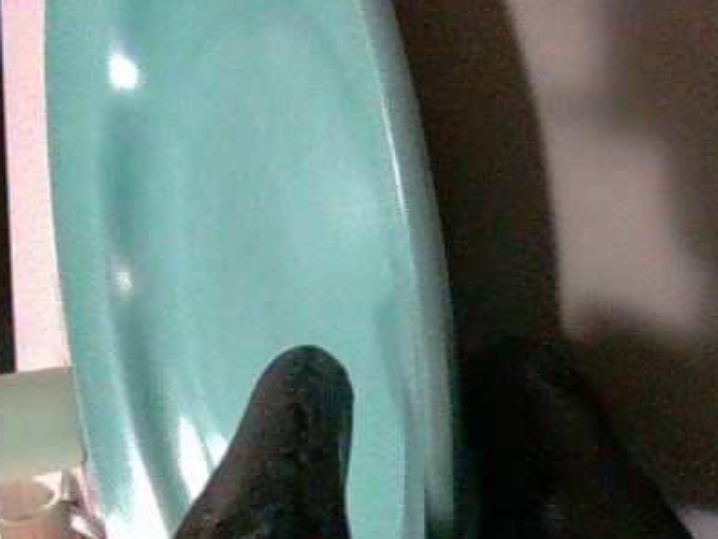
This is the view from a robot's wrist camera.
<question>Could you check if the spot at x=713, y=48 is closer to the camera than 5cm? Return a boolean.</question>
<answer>false</answer>
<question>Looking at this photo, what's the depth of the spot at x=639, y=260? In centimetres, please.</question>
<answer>8.5cm</answer>
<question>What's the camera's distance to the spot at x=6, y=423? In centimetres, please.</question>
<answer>48.9cm</answer>
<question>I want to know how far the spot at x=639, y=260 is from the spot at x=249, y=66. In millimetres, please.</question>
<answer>88mm</answer>
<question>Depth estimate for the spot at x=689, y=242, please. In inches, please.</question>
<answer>3.1in</answer>
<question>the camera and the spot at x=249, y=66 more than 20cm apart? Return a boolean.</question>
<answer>false</answer>
